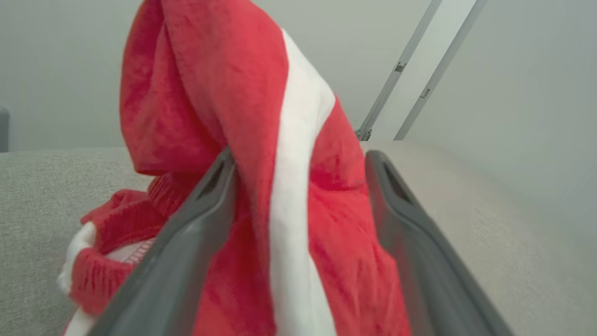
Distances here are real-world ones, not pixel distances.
pixel (372, 129) to pixel (493, 103) straight line: 52 centimeters.
measured depth of pixel (421, 40): 108 centimeters.
closest to lens, pixel (408, 78) or pixel (499, 8): Pixel (499, 8).
closest between pixel (497, 198) and pixel (493, 103): Pixel (497, 198).
camera-to-pixel (517, 15) distance: 77 centimeters.
pixel (372, 129) distance from lens: 129 centimeters.
real distance pixel (497, 198) to pixel (517, 15): 52 centimeters.
